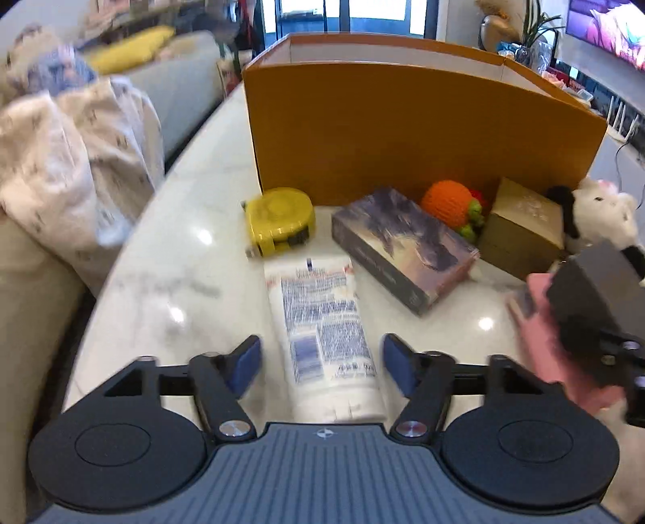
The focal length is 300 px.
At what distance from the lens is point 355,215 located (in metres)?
0.202

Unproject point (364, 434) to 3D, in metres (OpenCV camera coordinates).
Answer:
(0.009, 0.037, 0.060)

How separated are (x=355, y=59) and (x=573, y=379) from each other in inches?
15.43

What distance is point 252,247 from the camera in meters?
0.200

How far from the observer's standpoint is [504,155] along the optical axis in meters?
0.188

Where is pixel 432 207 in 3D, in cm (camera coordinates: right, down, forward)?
(7.6, -4.4, 20.1)

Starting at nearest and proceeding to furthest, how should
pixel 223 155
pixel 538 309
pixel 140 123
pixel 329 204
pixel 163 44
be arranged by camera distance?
pixel 538 309 < pixel 329 204 < pixel 223 155 < pixel 140 123 < pixel 163 44

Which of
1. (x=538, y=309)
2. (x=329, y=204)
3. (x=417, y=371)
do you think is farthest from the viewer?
(x=329, y=204)

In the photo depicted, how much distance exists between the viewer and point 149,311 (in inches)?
7.28

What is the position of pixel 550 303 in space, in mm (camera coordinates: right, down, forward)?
(126, 18, 134)

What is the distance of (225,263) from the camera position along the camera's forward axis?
0.688ft

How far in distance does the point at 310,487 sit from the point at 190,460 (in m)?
0.025

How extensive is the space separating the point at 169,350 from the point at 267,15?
2.979 metres

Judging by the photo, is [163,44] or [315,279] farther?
[163,44]

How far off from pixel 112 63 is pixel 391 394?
1.635 metres

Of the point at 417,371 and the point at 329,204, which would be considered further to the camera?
the point at 329,204

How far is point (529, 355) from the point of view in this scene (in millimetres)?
144

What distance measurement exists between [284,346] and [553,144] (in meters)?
0.244

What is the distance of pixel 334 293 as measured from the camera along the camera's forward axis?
0.158m

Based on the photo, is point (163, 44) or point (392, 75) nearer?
point (392, 75)

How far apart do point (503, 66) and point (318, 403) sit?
44.5cm

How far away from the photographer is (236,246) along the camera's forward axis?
0.722 ft

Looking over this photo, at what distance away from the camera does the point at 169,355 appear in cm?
16.4
